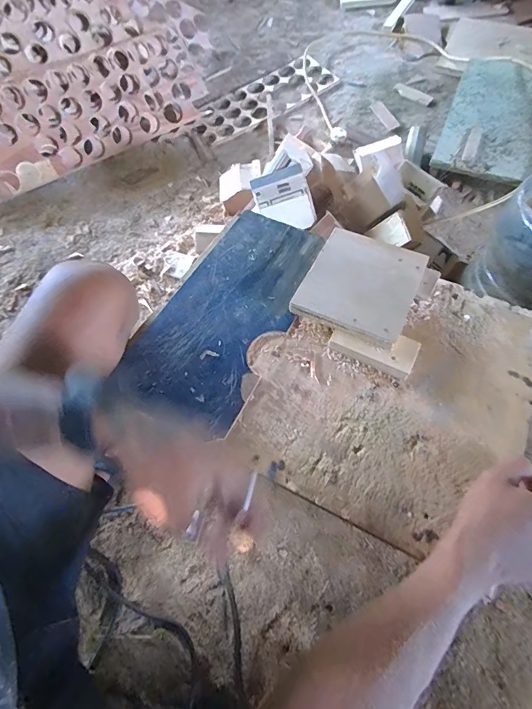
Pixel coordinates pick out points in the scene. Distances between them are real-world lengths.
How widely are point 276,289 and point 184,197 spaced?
0.69 metres

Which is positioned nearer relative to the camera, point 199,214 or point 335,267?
point 335,267

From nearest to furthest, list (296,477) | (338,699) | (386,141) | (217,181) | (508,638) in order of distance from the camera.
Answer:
1. (338,699)
2. (296,477)
3. (508,638)
4. (386,141)
5. (217,181)

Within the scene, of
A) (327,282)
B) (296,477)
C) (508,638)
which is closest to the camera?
(296,477)

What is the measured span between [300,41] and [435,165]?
85.1 centimetres

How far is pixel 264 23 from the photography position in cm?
143.5

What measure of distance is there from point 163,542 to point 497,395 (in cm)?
53.2

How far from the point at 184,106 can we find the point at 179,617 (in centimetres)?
133.1

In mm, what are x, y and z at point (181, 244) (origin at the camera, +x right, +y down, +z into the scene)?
(-207, -268, 920)

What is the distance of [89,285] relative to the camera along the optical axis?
1.297ft

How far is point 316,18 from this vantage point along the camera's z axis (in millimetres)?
1411

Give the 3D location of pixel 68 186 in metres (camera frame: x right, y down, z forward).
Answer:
(-0.558, -0.474, 1.066)

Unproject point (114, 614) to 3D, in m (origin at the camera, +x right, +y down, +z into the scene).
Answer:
(-0.225, 0.387, 0.562)

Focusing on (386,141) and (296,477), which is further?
(386,141)

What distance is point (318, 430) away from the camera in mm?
406

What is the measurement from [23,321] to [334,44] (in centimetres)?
146.9

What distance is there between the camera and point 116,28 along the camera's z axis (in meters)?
1.12

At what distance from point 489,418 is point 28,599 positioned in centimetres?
53.2

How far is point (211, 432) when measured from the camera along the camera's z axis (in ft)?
1.32

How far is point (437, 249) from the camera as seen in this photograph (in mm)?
748

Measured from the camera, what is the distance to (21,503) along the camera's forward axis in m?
0.41

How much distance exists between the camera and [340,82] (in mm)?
1222
